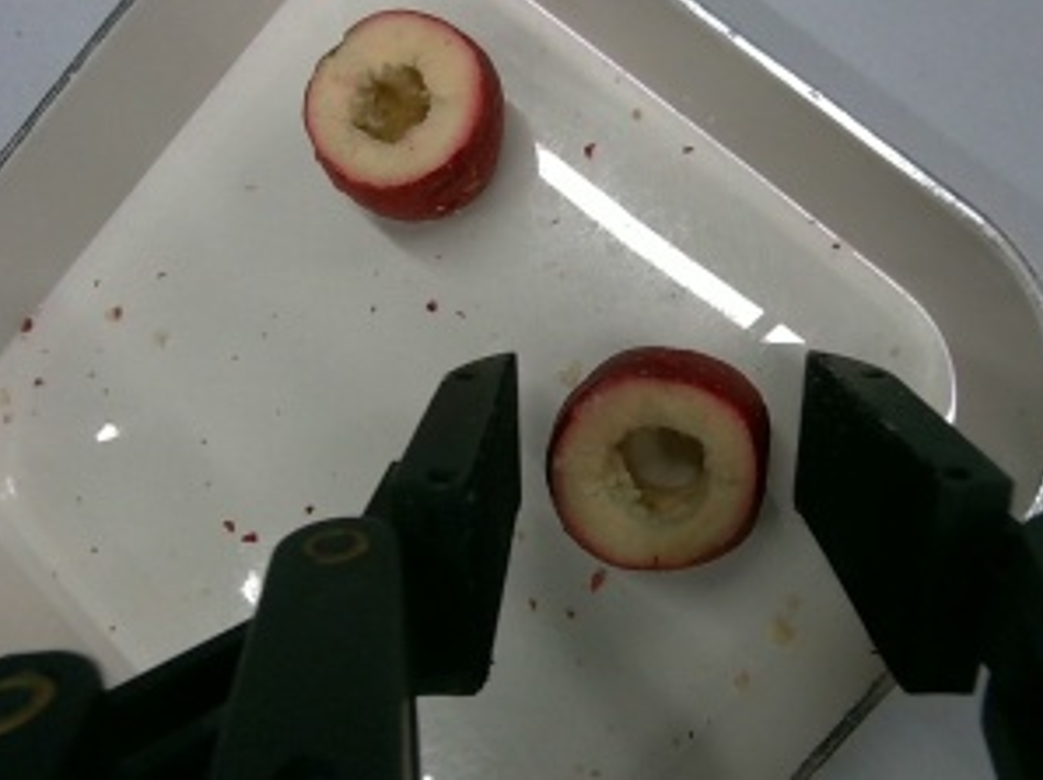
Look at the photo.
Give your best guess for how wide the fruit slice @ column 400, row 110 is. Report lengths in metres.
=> I'd estimate 0.029 metres.
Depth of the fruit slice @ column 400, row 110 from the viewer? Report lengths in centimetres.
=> Approximately 11.3 centimetres.
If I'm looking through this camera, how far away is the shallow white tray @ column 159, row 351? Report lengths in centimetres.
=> Roughly 13.2 centimetres.
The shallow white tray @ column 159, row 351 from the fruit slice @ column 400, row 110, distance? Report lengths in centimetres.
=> About 6.2 centimetres apart.
